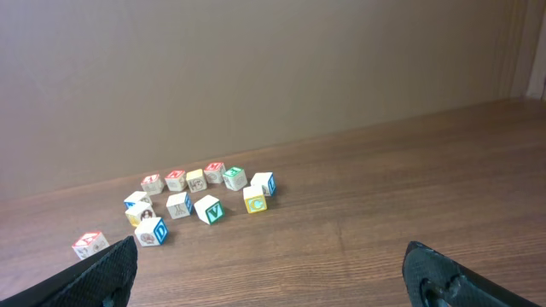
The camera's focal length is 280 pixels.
Prompt: Tell me which of the point at (83, 149) and the point at (541, 217) sits nearer to the lens.
Response: point at (541, 217)

Prompt: Tell me which of the point at (461, 39) and the point at (395, 250) sits nearer to the lens.
Response: point at (395, 250)

Prompt: how far the point at (157, 66) from the point at (395, 250)
Report lengths in inches.
Response: 20.7

Prompt: camera to the point at (202, 83) distance pls
Report lengths in inches.
Response: 22.5

Prompt: What distance is the point at (98, 79) from the camera at, in inches?
Response: 22.3

